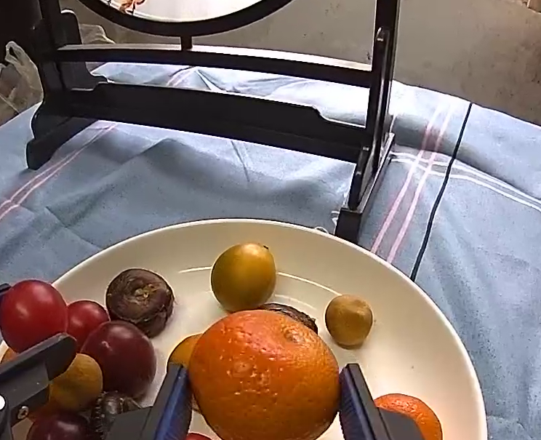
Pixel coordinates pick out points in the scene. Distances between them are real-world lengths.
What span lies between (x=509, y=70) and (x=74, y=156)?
2.893ft

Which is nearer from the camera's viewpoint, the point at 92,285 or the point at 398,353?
the point at 398,353

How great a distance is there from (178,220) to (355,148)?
0.155 m

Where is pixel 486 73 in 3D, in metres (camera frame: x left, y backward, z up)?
(-0.479, -0.881, 0.337)

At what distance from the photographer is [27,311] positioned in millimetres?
147

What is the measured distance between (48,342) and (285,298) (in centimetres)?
15.8

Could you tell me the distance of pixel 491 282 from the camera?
0.956 feet

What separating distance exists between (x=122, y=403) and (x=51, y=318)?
0.054m

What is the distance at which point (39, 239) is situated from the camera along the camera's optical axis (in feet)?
1.075

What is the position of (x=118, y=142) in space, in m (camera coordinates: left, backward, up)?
(0.158, -0.446, 0.083)

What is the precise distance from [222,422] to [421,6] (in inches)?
38.94

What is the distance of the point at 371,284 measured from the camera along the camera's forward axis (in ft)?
0.843

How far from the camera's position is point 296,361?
0.363 feet

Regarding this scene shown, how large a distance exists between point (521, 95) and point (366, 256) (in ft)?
2.768

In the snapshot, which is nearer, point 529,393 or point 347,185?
point 529,393

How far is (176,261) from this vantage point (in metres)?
0.281

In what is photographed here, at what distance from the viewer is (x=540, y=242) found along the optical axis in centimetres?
32.3

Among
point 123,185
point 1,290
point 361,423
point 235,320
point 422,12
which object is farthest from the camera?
point 422,12

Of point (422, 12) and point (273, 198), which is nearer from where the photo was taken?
point (273, 198)

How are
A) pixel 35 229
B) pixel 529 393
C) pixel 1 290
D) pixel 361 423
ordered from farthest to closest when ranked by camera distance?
pixel 35 229
pixel 529 393
pixel 1 290
pixel 361 423

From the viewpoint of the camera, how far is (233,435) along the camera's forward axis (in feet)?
0.350

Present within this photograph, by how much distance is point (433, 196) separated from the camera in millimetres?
371

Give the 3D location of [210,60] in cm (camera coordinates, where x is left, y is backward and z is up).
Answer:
(5.0, -36.3, 13.6)
